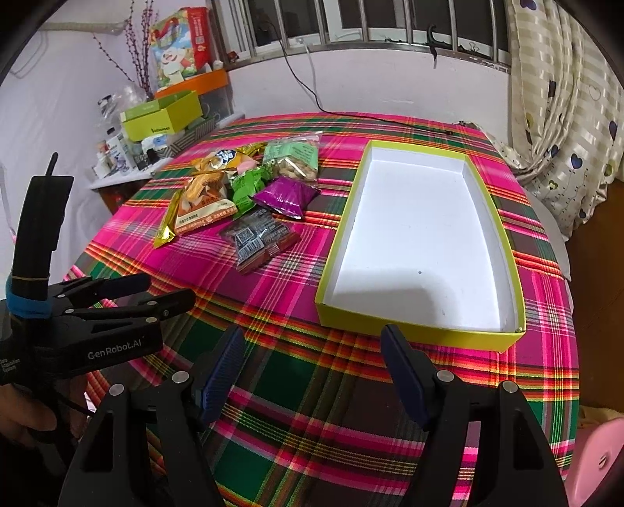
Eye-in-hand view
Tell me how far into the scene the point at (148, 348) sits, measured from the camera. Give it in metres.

0.105

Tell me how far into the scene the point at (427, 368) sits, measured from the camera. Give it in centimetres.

7.6

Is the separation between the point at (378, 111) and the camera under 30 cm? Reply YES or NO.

NO

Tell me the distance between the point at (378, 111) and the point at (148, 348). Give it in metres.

0.844

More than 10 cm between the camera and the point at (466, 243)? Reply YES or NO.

YES

